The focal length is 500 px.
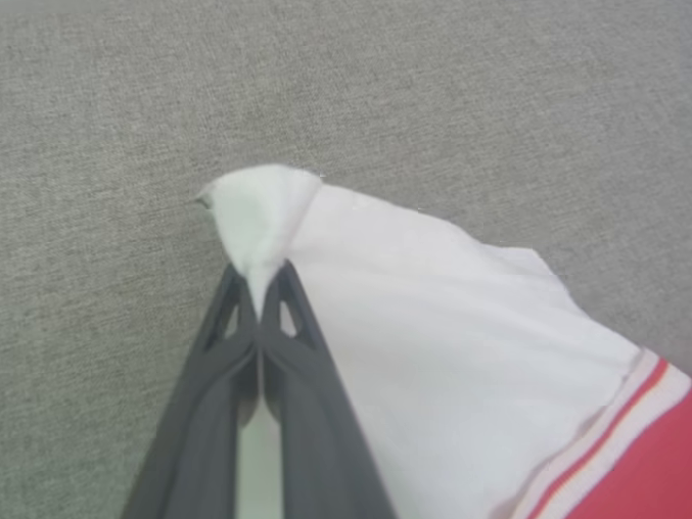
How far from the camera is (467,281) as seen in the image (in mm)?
171

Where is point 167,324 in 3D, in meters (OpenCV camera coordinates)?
(-0.056, 0.020, 0.151)

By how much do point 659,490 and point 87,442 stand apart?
182 millimetres

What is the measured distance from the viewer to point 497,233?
7.45 inches

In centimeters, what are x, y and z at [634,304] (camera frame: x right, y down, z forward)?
(10.4, 1.6, 19.4)

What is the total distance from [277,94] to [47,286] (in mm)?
107

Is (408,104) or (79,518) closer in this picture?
(79,518)

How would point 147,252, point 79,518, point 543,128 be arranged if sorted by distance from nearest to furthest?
point 79,518, point 147,252, point 543,128

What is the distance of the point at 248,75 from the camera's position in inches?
7.41

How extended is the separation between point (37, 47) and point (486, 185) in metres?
0.18

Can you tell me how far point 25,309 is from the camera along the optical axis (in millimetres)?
142

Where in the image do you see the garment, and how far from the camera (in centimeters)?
(450, 373), 16.1 centimeters

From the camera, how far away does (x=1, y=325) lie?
0.14 metres

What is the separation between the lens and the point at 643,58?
24.0cm

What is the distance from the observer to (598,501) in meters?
0.17

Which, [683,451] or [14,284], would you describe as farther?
[683,451]

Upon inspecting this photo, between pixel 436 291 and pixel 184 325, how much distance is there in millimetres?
80

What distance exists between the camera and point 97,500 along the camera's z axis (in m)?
0.13
